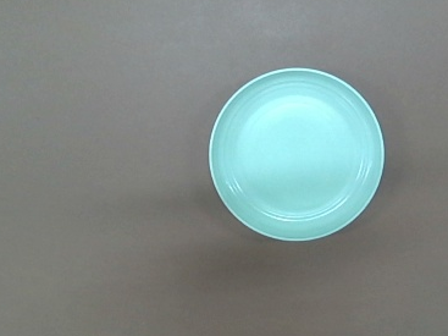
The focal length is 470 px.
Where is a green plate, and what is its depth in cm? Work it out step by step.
Position in the image: (296, 139)
Edge pixels: (235, 93), (357, 215)
Apparent span = sqrt((357 - 235)^2 + (215 - 93)^2) = 173 px
Real span ≈ 19.7 cm
Depth = focal length * real span / apparent span = 470 * 19.7 / 173 = 53.5 cm
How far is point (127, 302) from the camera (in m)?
0.589
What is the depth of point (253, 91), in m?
0.531
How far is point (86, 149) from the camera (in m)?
0.555
